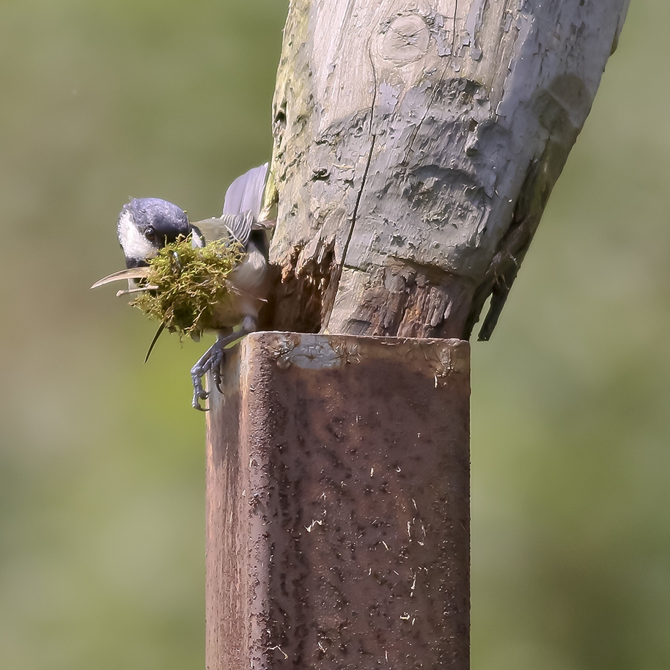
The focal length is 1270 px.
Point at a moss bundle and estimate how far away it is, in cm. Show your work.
Pixel: (188, 284)
Edges: (155, 319), (225, 244)
Span in pixels = √((225 − 155)² + (319 − 244)²) = 103 px
True span ≈ 3.4 cm
Depth = focal length × true span / span in pixels = 1270 × 3.4 / 103 = 41.9 cm
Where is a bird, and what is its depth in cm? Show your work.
Pixel: (227, 228)
Edges: (176, 205), (207, 409)
Span in pixels = √((207 − 176)² + (409 − 205)²) = 206 px
True span ≈ 7.1 cm
Depth = focal length × true span / span in pixels = 1270 × 7.1 / 206 = 43.8 cm
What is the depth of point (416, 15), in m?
0.417
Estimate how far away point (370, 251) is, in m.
0.413
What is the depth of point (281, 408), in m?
0.378
